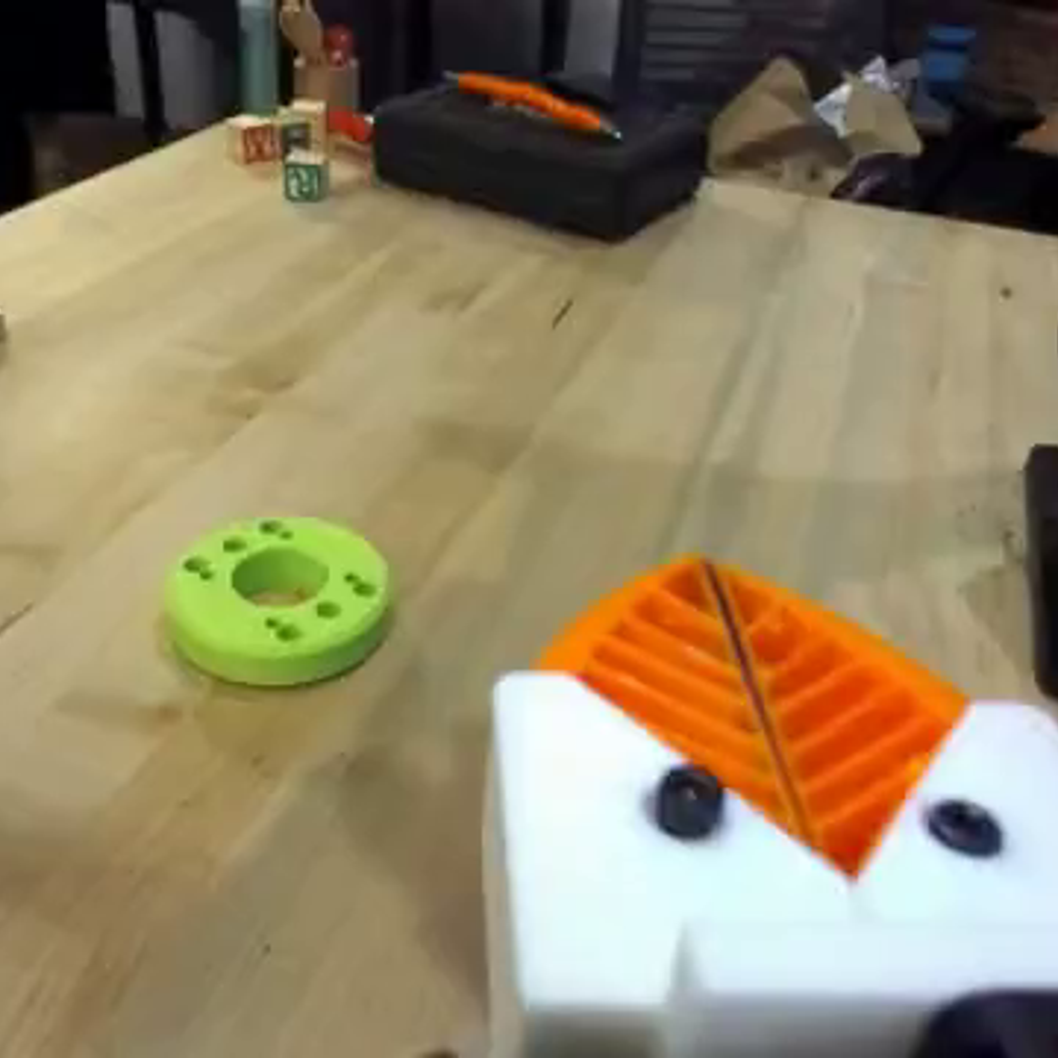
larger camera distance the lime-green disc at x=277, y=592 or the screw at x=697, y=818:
the lime-green disc
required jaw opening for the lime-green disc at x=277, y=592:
8.5 centimetres
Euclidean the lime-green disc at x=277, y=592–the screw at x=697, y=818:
34.3 centimetres
